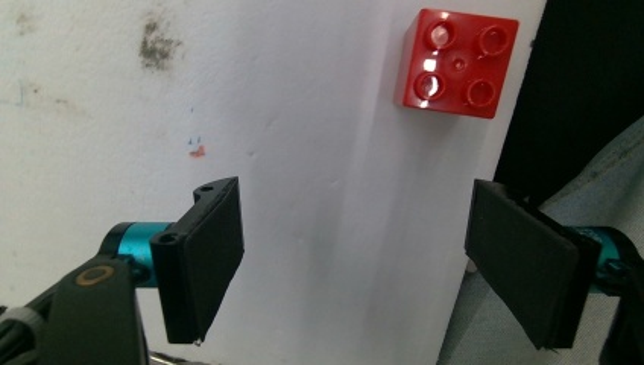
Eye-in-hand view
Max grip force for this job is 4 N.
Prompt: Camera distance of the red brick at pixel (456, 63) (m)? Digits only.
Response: 0.107

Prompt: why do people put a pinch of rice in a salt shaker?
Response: The rice soaks up moisture so the salt doesn't clump.

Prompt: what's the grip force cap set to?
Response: 4 N

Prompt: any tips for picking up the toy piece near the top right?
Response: Grip it squarely by two opposite sides with light force, since the smooth plastic could slip or twist.

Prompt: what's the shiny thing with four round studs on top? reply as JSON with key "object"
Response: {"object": "toy building brick"}

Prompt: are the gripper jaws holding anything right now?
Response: No, they're empty.

